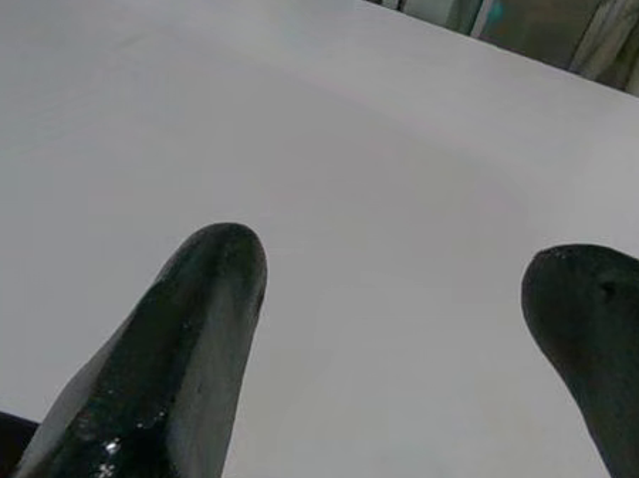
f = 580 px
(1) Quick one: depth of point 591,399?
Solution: 85 mm
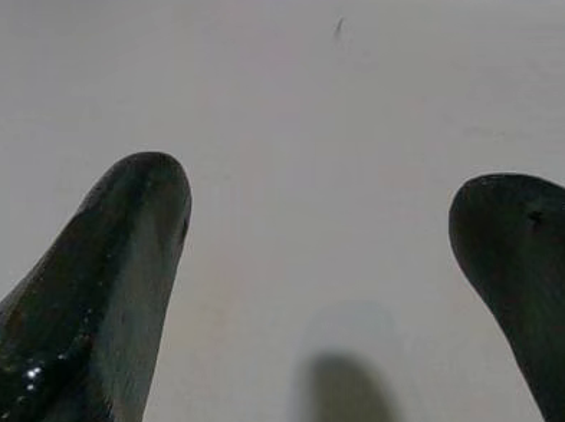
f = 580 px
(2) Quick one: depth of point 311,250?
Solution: 163 mm
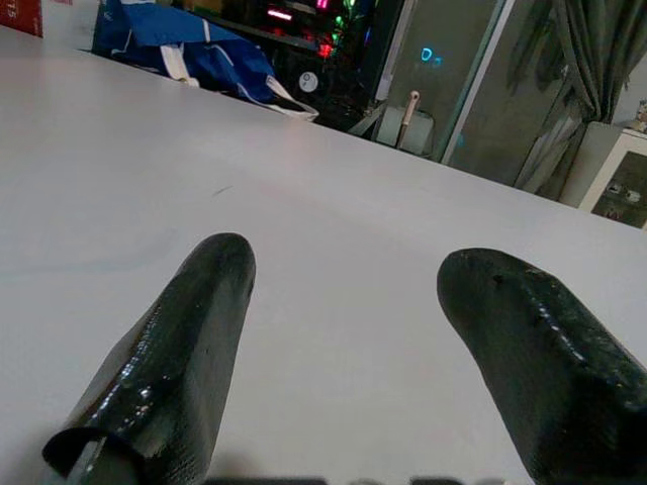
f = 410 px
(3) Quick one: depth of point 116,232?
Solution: 251 mm
